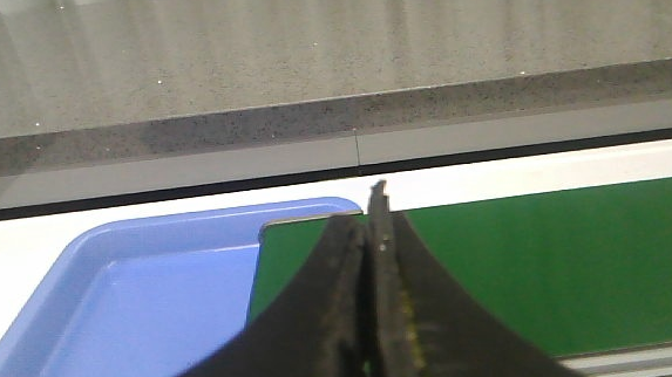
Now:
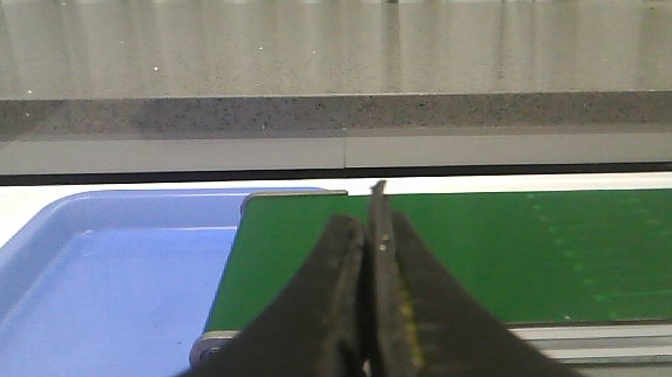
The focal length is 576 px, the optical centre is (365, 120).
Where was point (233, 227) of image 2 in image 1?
[254, 248]
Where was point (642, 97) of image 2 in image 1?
[658, 67]
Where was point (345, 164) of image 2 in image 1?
[359, 162]
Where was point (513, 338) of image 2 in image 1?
on the gripper
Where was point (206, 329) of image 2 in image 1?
out of view
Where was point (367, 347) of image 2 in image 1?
on the gripper
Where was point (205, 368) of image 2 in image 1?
on the gripper
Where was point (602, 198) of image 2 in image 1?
[622, 193]
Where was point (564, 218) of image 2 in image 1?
[584, 222]
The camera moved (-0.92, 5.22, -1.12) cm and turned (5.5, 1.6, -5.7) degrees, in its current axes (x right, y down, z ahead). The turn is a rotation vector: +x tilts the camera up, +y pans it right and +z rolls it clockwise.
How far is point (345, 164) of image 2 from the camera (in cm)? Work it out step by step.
In image 1: (359, 162)
Lens distortion: small
Corrected for the turn = (359, 162) rotated by (-5.5, -1.6, 5.7) degrees = (336, 216)
Disparity in y = 216 - 164 = 52 px
Pixels from centre = 216 - 120 = 96 px
Depth = (focal length * move down - pixels from centre * move ahead) / disparity = (576 * 5.22 - 96 * (-1.12)) / 52 = (3006.72 - (-107.52)) / 52 = 3114.24 / 52 = 59.9 cm
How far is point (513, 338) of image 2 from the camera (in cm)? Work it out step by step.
In image 1: it moves with the camera, so can't triangulate
Depth by eye ≈ 6.8 cm
